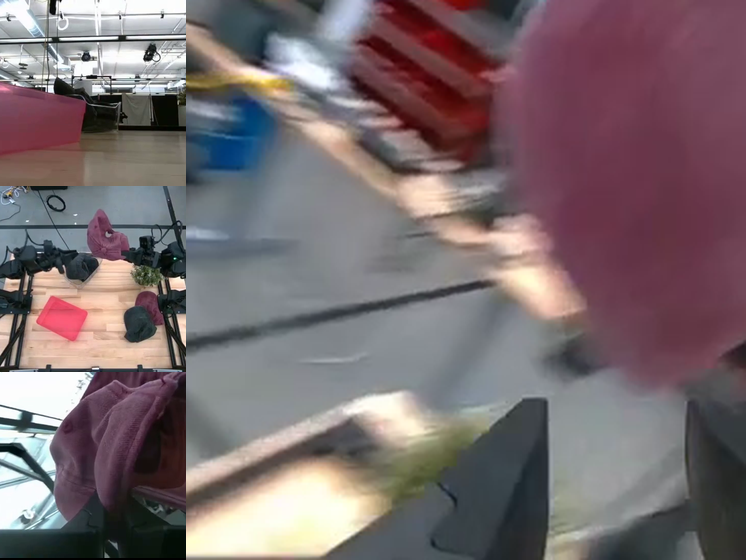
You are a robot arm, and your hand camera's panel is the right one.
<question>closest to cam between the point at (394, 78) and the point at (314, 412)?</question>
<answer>the point at (314, 412)</answer>
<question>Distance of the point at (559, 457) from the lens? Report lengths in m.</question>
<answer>roughly 2.90 m</answer>
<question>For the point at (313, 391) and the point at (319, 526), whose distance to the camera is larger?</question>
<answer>the point at (313, 391)</answer>
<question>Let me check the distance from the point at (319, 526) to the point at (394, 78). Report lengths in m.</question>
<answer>roughly 4.89 m</answer>
